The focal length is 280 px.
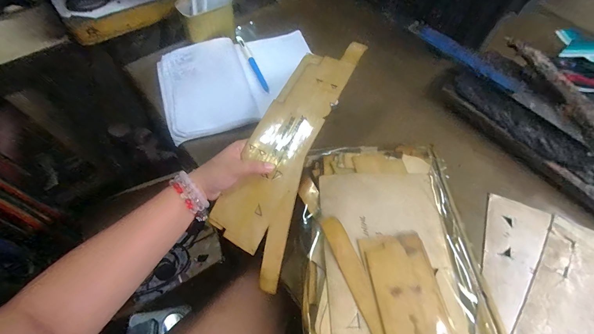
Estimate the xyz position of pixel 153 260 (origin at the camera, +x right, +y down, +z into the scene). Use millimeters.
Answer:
(-178, 116, 351)

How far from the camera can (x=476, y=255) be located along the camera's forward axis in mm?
381

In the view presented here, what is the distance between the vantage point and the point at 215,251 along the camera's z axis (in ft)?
3.495

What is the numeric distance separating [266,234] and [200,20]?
1.365 feet

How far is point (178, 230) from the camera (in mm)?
368

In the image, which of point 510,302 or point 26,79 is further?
point 26,79

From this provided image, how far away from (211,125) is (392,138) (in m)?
0.324

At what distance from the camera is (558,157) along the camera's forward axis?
0.440 m

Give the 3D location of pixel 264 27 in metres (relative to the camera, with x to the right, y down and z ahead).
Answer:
(-0.089, -0.387, 0.781)

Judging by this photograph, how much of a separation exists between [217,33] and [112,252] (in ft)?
1.481

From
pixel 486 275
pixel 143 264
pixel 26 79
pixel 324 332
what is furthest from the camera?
pixel 26 79

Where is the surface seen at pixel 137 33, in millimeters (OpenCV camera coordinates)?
(-326, -273, 575)

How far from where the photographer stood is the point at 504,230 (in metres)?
0.407

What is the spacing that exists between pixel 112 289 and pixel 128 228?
0.217 ft

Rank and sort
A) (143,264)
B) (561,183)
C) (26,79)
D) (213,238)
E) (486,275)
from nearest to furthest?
(143,264) → (486,275) → (561,183) → (26,79) → (213,238)

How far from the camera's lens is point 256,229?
37.4 cm

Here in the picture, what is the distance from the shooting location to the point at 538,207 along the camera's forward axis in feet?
1.426

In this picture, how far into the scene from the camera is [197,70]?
20.95 inches

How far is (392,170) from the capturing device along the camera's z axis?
0.417m

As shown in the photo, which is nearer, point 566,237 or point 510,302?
point 510,302

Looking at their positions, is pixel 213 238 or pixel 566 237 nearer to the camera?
pixel 566 237

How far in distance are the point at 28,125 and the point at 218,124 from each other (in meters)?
0.477

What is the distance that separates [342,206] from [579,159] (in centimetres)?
37.4
